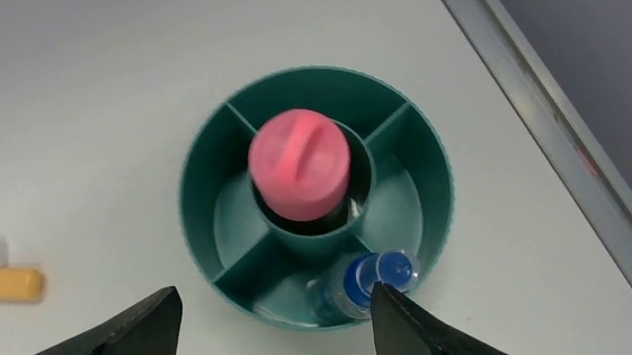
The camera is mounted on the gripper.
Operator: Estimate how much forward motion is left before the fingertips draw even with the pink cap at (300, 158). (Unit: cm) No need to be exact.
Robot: 6 cm
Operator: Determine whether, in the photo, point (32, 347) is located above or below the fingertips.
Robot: Below
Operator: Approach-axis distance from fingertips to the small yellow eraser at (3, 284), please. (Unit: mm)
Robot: 102 mm
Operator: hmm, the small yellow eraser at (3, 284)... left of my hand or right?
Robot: Left
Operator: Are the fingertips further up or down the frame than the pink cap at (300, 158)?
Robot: Down
